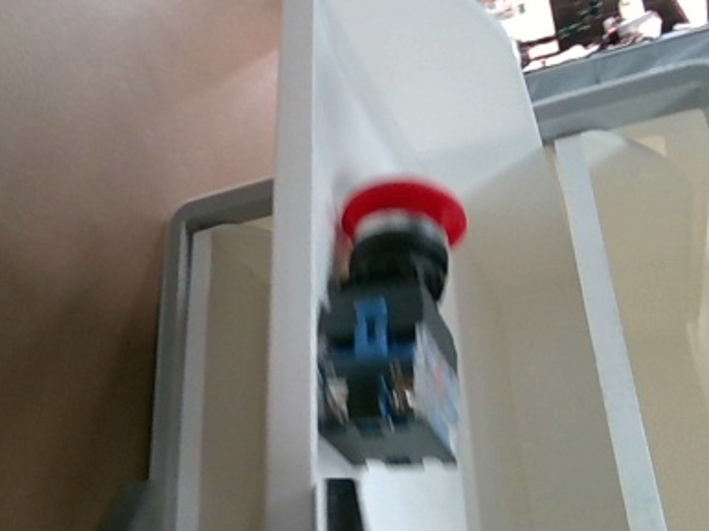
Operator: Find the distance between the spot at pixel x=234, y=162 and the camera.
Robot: 495 mm.
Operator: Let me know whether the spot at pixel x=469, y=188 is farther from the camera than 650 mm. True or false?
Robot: False.
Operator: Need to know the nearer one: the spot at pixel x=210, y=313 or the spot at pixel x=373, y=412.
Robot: The spot at pixel x=373, y=412.
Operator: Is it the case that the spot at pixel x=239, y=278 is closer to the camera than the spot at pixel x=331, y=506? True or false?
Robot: False.
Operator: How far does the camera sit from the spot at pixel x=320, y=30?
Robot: 245 mm.
